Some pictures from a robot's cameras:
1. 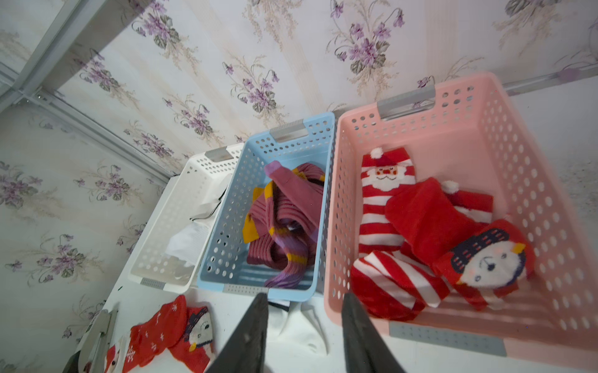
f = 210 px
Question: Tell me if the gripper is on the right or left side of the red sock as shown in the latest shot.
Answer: left

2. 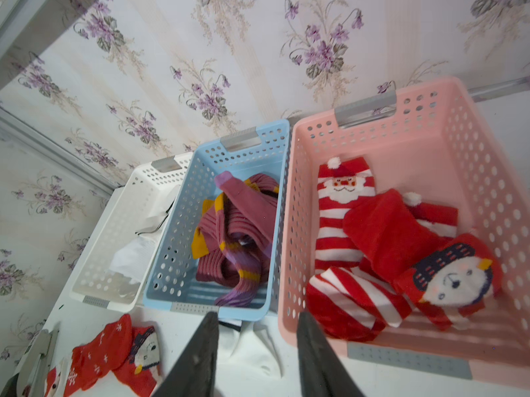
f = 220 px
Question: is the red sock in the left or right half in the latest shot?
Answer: right

